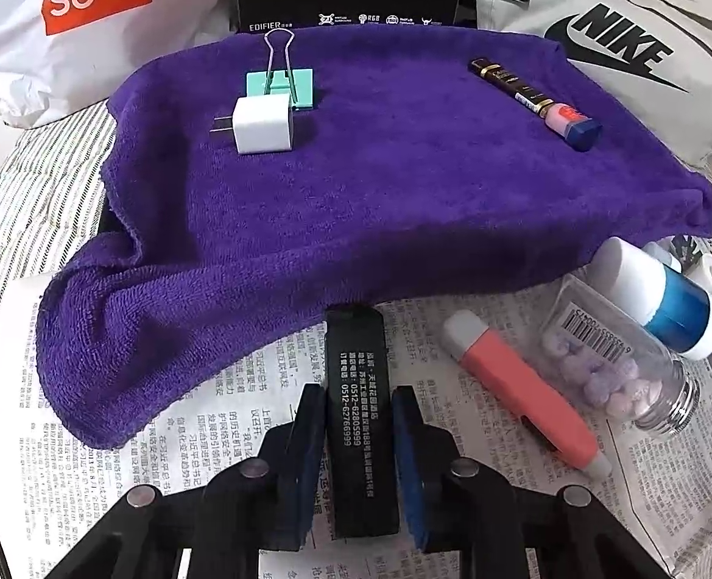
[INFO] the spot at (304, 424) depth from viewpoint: 98 mm
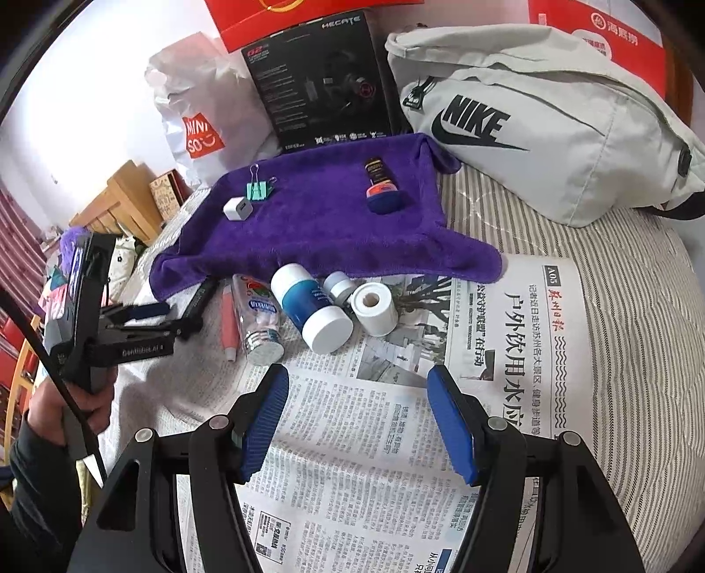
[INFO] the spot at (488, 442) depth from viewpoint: 68 mm
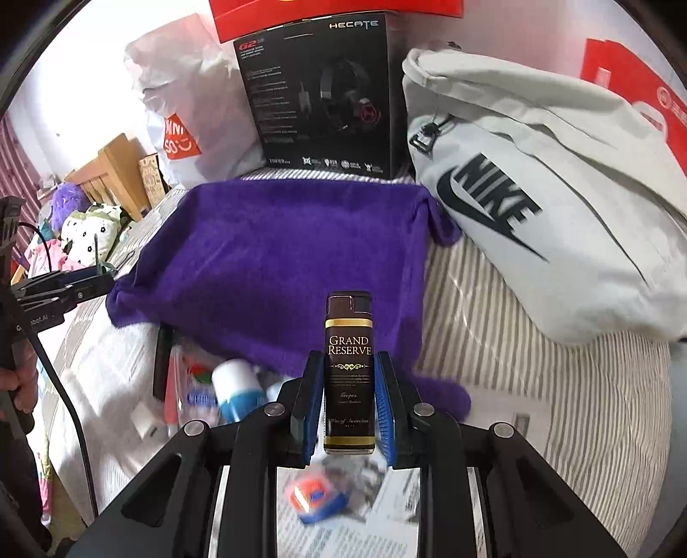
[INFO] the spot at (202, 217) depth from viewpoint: 331 mm
